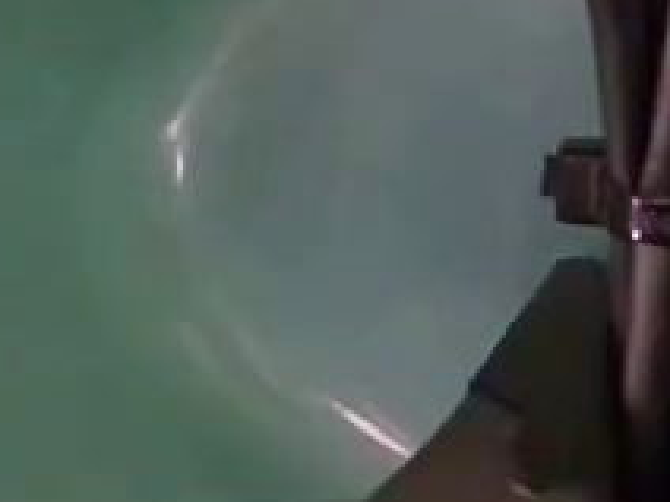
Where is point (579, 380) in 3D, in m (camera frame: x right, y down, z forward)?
(0.018, 0.010, 0.075)

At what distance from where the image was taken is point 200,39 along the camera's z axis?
0.128 metres

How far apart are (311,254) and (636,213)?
0.064 metres

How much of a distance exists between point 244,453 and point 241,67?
2.01 inches

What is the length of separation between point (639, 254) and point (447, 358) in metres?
0.060

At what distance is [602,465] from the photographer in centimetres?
6.4

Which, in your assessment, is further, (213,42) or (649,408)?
(213,42)

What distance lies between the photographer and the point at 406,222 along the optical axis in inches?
4.92

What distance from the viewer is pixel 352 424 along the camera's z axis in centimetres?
13.6

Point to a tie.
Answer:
[658, 222]

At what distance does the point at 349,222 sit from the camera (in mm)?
127

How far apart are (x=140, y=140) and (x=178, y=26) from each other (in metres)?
0.016

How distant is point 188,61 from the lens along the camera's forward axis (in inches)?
5.13

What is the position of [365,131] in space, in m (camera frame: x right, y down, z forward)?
(0.004, -0.014, 0.123)

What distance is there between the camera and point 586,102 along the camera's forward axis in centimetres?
11.3

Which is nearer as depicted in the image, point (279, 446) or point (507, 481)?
point (507, 481)

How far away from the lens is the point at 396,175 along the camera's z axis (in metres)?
0.124
